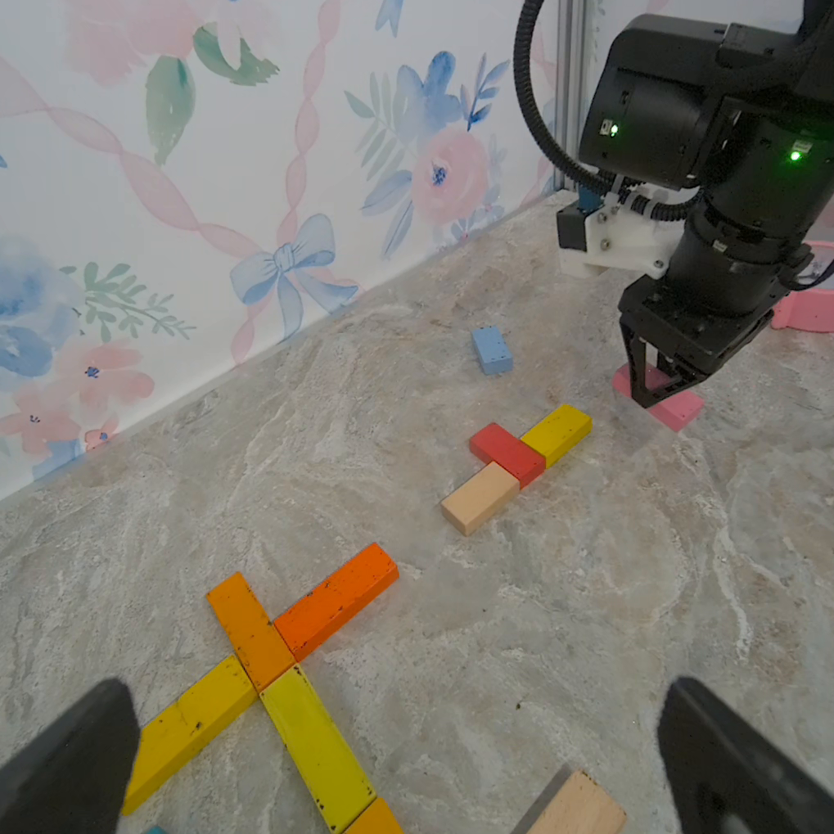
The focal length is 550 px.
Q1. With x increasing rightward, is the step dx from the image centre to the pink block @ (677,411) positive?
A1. yes

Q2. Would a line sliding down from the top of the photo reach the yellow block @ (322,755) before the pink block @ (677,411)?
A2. no

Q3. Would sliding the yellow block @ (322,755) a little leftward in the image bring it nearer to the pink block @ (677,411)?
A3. no

